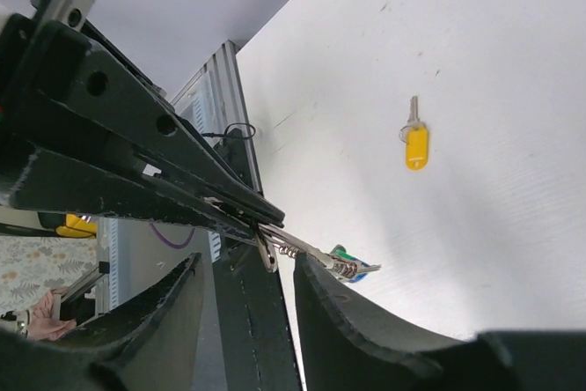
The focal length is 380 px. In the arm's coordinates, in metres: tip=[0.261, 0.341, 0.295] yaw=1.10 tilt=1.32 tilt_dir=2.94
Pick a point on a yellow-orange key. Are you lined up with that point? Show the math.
Yellow-orange key: pixel (415, 136)
Spot straight below the gripper: (478, 303)
Error right in the image ≈ -0.029 m
Error up in the image ≈ 0.175 m
Image right, in the arm's axes = (cos(yaw), sin(yaw)) = (cos(1.10), sin(1.10)) = (0.454, 0.891)
Image up, in the arm's axes = (-sin(yaw), cos(yaw)) = (-0.891, 0.454)
Move = error right · image right + error up · image up = -0.029 · (0.454, 0.891) + 0.175 · (-0.891, 0.454) = (-0.169, 0.054) m
Target = tip + move = (0.261, 0.341) + (-0.169, 0.054) = (0.092, 0.395) m
Length of the move = √((-0.169)² + 0.054²) = 0.177 m
Lined up (within 0.02 m)? 0.177 ≥ 0.02, so no
